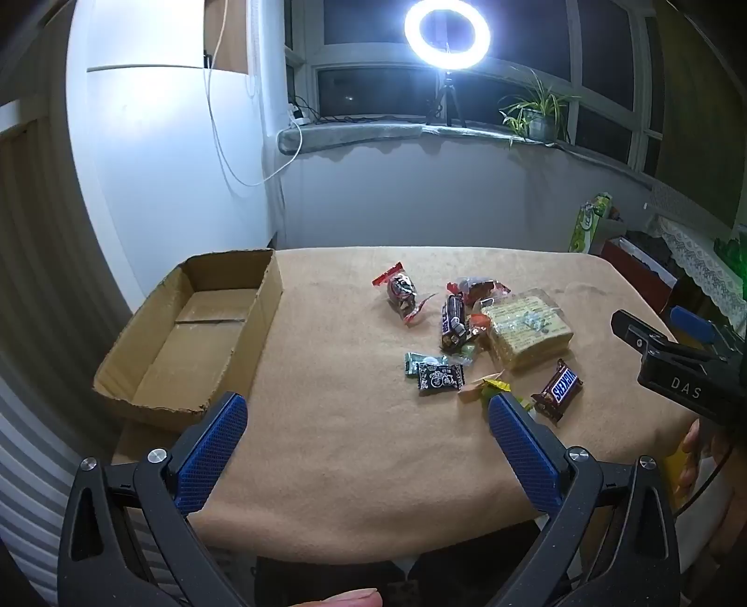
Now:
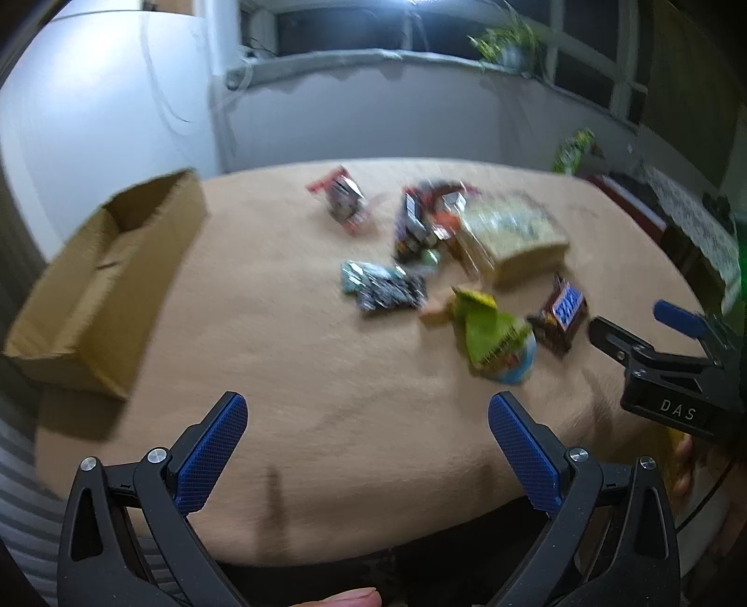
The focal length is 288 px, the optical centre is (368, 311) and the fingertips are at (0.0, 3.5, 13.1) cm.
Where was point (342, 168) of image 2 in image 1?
[399, 263]
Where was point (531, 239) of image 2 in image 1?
[542, 334]
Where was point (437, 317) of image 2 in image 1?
[470, 395]
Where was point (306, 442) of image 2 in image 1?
[381, 477]
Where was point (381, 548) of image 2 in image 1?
[418, 552]
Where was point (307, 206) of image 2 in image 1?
[369, 294]
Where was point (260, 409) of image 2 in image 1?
[348, 456]
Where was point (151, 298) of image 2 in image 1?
[251, 368]
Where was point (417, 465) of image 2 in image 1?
[454, 491]
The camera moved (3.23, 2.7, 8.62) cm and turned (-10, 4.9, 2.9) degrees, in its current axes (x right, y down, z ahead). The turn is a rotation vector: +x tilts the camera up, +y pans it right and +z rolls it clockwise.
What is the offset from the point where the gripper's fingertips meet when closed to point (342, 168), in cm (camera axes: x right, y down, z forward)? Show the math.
In image 1: (399, 263)
Lens distortion: too large to triangulate
Depth ≈ 29.8 cm
Right of the camera ≈ -2.9 cm
Down from the camera ≈ -16.3 cm
From the fingertips = (right, down, depth) - fingertips = (-2.9, -16.3, 29.8) - (0.0, 3.5, 13.1) = (-2.9, -19.8, 16.7) cm
Between the fingers? no
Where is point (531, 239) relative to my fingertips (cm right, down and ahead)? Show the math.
In image 1: (542, 334)
Lens distortion: too large to triangulate
Depth ≈ 21.3 cm
Right of the camera ≈ 14.0 cm
Down from the camera ≈ -6.2 cm
From the fingertips = (right, down, depth) - fingertips = (14.0, -6.2, 21.3) - (0.0, 3.5, 13.1) = (14.0, -9.7, 8.2) cm
Between the fingers? no
